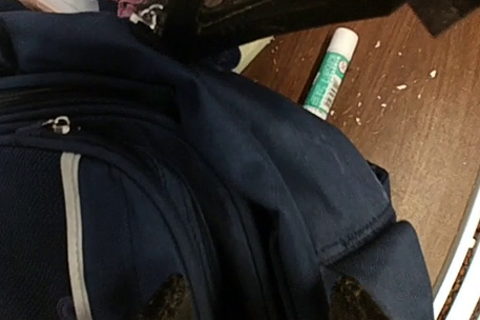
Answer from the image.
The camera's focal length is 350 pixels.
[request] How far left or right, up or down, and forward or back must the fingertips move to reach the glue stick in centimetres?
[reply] right 4.9 centimeters / up 0.1 centimeters / forward 17.9 centimeters
